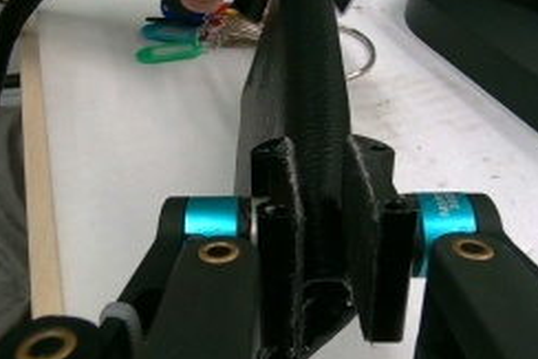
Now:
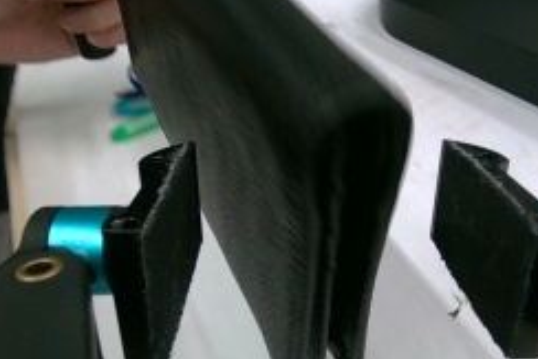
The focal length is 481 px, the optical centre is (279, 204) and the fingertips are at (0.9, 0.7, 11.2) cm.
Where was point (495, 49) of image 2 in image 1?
[505, 66]
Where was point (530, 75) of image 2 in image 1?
[529, 96]
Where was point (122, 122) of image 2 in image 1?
[149, 46]
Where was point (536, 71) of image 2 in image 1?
[536, 93]
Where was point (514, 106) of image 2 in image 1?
[508, 119]
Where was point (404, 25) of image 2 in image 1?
[426, 26]
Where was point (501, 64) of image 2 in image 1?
[505, 82]
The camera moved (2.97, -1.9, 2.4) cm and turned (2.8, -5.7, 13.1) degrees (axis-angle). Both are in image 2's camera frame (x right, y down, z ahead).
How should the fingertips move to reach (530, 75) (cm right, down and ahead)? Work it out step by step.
In image 1: (529, 96)
Lens distortion: small
Without the rotation = (529, 96) rotated by (-2.8, 5.7, -13.1) degrees = (559, 53)
Parallax in x = 559 - 530 = 29 px
Pixels from centre = 559 - 279 = 280 px
Depth = (focal length · move right - pixels from centre · move ahead) / parallax = (481 · 2.97 - 280 · 2.4) / 29 = (1428.57 - 672) / 29 = 756.57 / 29 = 26.1 cm
Right of the camera = (x - centre x) · depth / focal length = (530 - 279) · 26.1 / 481 = 13.6 cm
Down from the camera = (y - centre y) · depth / focal length = (75 - 204) · 26.1 / 481 = -7.0 cm
Offset = (right, down, depth) - fingertips = (13.6, -7.0, 26.1) - (0.9, 0.7, 11.2) = (12.7, -7.7, 14.9) cm
If I closed now, would that point be between the fingertips? no
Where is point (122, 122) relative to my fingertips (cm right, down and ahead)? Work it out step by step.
In image 1: (149, 46)
Lens distortion: small
Without the rotation = (149, 46) rotated by (-2.8, 5.7, -13.1) degrees = (172, 102)
Parallax in x = 172 - 122 = 50 px
Pixels from centre = 172 - 279 = -107 px
Depth = (focal length · move right - pixels from centre · move ahead) / parallax = (481 · 2.97 - (-107) · 2.4) / 50 = (1428.57 - (-256.8)) / 50 = 1685.37 / 50 = 33.7 cm
Right of the camera = (x - centre x) · depth / focal length = (122 - 279) · 33.7 / 481 = -11.0 cm
Down from the camera = (y - centre y) · depth / focal length = (122 - 204) · 33.7 / 481 = -5.7 cm
Offset = (right, down, depth) - fingertips = (-11.0, -5.7, 33.7) - (0.9, 0.7, 11.2) = (-11.9, -6.4, 22.5) cm
If I closed now, would that point be between the fingertips? no
